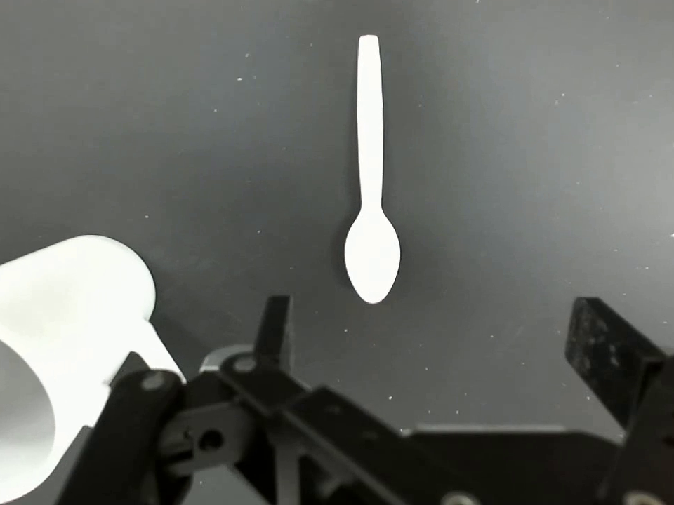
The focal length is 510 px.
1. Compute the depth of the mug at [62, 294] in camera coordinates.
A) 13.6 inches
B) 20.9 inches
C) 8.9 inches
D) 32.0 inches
C) 8.9 inches
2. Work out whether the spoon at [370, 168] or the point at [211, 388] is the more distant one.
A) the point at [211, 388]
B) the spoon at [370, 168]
B) the spoon at [370, 168]
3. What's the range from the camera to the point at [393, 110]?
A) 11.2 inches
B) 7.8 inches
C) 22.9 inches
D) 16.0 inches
A) 11.2 inches
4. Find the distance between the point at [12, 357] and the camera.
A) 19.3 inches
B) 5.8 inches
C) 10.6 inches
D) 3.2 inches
C) 10.6 inches
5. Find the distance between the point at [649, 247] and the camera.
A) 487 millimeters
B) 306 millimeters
B) 306 millimeters
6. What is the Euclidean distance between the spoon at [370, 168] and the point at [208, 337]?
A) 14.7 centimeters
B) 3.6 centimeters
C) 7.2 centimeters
A) 14.7 centimeters
